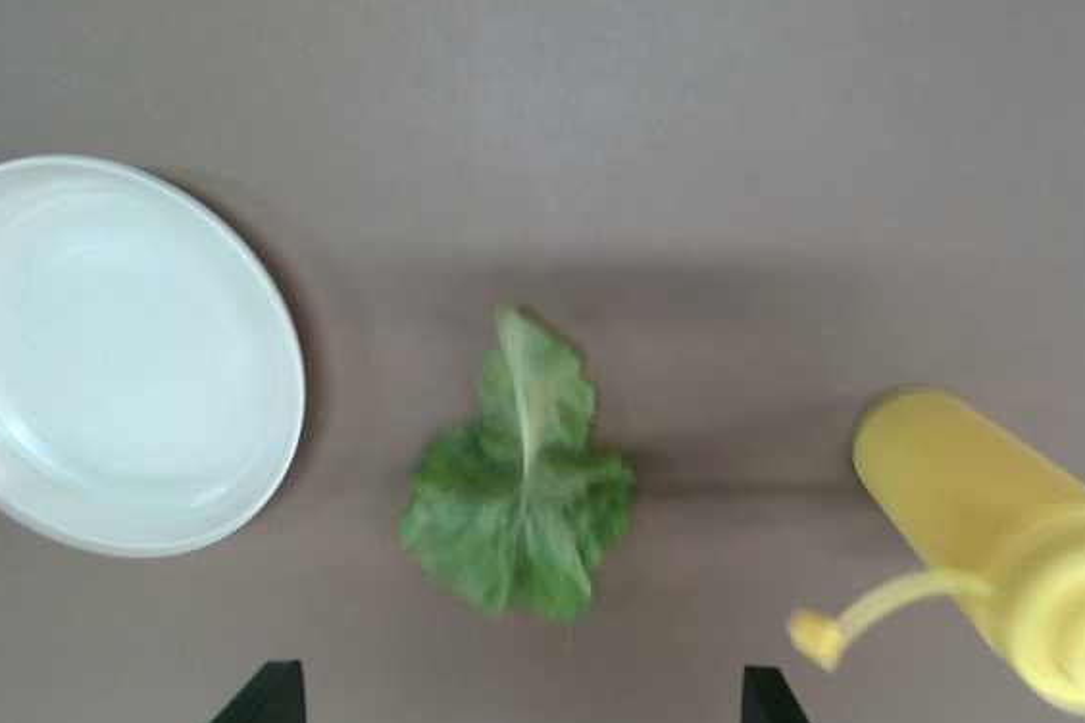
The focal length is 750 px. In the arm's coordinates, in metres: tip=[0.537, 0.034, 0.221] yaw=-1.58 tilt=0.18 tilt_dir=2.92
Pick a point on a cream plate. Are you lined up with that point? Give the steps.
Cream plate: pixel (133, 383)
Going straight down, the gripper lands at: (569, 410)
Error right in the picture ≈ -0.227 m
Error up in the picture ≈ 0.012 m
Picture right, in the arm's axes = (cos(yaw), sin(yaw)) = (cos(-1.58), sin(-1.58)) = (-0.009, -1.000)
Picture up, in the arm's axes = (-sin(yaw), cos(yaw)) = (1.000, -0.009)
Move = error right * picture right + error up * picture up = -0.227 * (-0.009, -1.000) + 0.012 * (1.000, -0.009) = (0.014, 0.227) m
Goal = tip + move = (0.537, 0.034) + (0.014, 0.227) = (0.551, 0.261) m
Distance to move = sqrt(0.014^2 + 0.227^2) = 0.227 m
Lined up (within 0.02 m)? 0.227 >= 0.02, so no
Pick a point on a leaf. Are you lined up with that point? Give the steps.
Leaf: pixel (512, 518)
Going straight down, the gripper lands at: (569, 410)
Error right in the picture ≈ -0.030 m
Error up in the picture ≈ -0.056 m
Picture right, in the arm's axes = (cos(yaw), sin(yaw)) = (cos(-1.58), sin(-1.58)) = (-0.009, -1.000)
Picture up, in the arm's axes = (-sin(yaw), cos(yaw)) = (1.000, -0.009)
Move = error right * picture right + error up * picture up = -0.030 * (-0.009, -1.000) + (-0.056) * (1.000, -0.009) = (-0.056, 0.031) m
Goal = tip + move = (0.537, 0.034) + (-0.056, 0.031) = (0.481, 0.065) m
Distance to move = sqrt((-0.056)^2 + 0.031^2) = 0.064 m
Lined up (within 0.02 m)? 0.064 >= 0.02, so no
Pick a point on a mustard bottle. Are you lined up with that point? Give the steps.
Mustard bottle: pixel (1060, 575)
Going straight down, the gripper lands at: (569, 410)
Error right in the picture ≈ 0.155 m
Error up in the picture ≈ -0.009 m
Picture right, in the arm's axes = (cos(yaw), sin(yaw)) = (cos(-1.58), sin(-1.58)) = (-0.009, -1.000)
Picture up, in the arm's axes = (-sin(yaw), cos(yaw)) = (1.000, -0.009)
Move = error right * picture right + error up * picture up = 0.155 * (-0.009, -1.000) + (-0.009) * (1.000, -0.009) = (-0.010, -0.155) m
Goal = tip + move = (0.537, 0.034) + (-0.010, -0.155) = (0.527, -0.121) m
Distance to move = sqrt((-0.010)^2 + (-0.155)^2) = 0.155 m
Lined up (within 0.02 m)? 0.155 >= 0.02, so no
